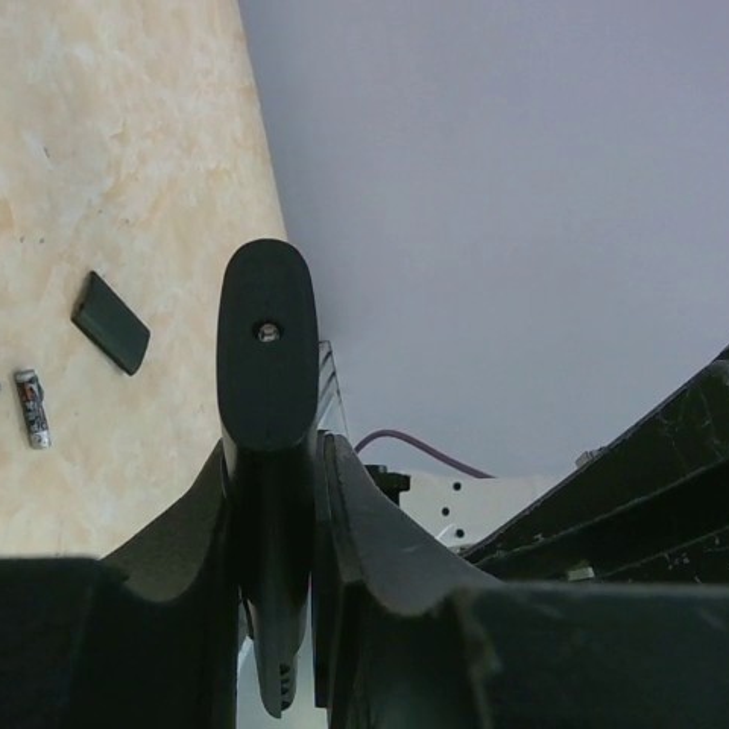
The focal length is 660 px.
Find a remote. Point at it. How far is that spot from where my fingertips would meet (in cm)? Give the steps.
Where the fingertips would meet: pixel (287, 450), depth ≈ 14.9 cm
Remote: pixel (269, 365), depth ≈ 9.3 cm
Ahead = object depth - fingertip depth = 9.3 - 14.9 = -5.6 cm
Right of the fingertips ≈ -0.2 cm
Down from the fingertips ≈ -1.9 cm
Straight-line distance = sqrt(ahead^2 + right^2 + down^2) = sqrt((-5.6)^2 + (-0.2)^2 + (-1.9)^2) = 5.9 cm
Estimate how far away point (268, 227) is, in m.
0.702
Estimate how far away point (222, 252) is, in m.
0.594
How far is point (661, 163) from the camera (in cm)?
66.5
